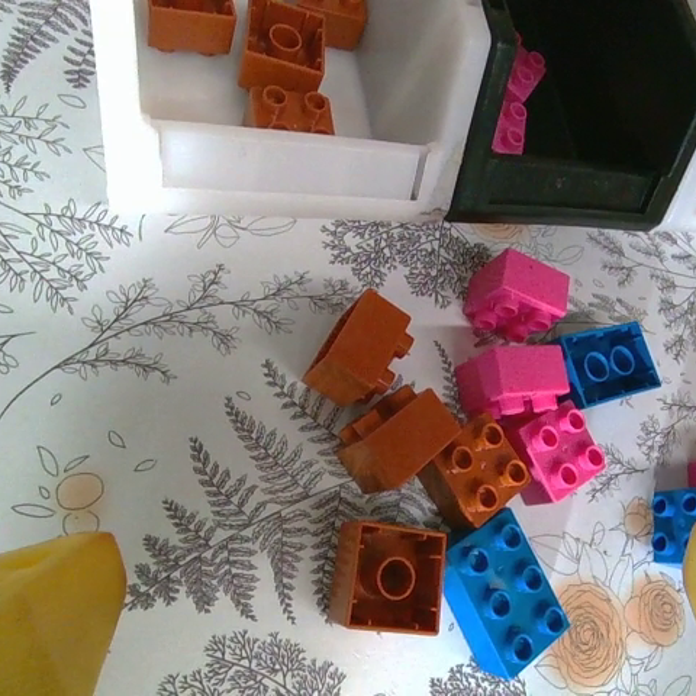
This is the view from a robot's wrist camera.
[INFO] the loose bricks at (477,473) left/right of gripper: Right
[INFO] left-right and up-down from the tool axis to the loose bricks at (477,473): 1.1in right / 2.3in down
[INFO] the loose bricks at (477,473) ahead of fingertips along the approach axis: 3.8in
